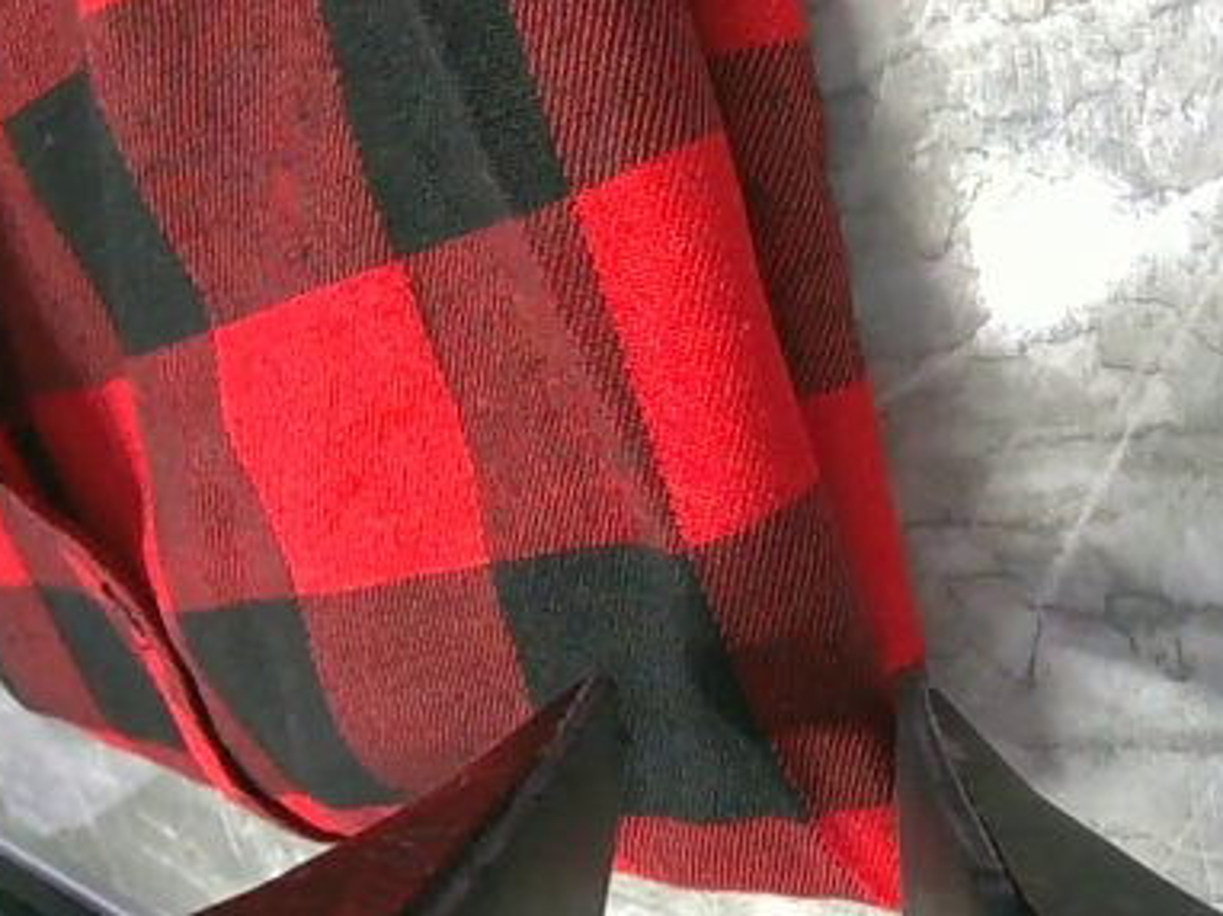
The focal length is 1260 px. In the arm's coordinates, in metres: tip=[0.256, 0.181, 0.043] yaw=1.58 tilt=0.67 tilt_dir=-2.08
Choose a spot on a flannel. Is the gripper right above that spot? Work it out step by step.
Flannel: at (299, 248)
Spot straight below the gripper: (776, 689)
Offset right in the picture ~ -0.074 m
Offset up in the picture ~ 0.042 m
Picture right, in the arm's axes = (cos(yaw), sin(yaw)) = (cos(1.58), sin(1.58)) = (-0.009, 1.000)
Picture up, in the arm's axes = (-sin(yaw), cos(yaw)) = (-1.000, -0.009)
Move = offset right * picture right + offset up * picture up = -0.074 * (-0.009, 1.000) + 0.042 * (-1.000, -0.009) = (-0.041, -0.074) m
New position = tip + move = (0.256, 0.181) + (-0.041, -0.074) = (0.215, 0.107) m
Length of the move = sqrt((-0.041)**2 + (-0.074)**2) = 0.085 m
Lined up (within 0.02 m)? 0.085 >= 0.02, so no
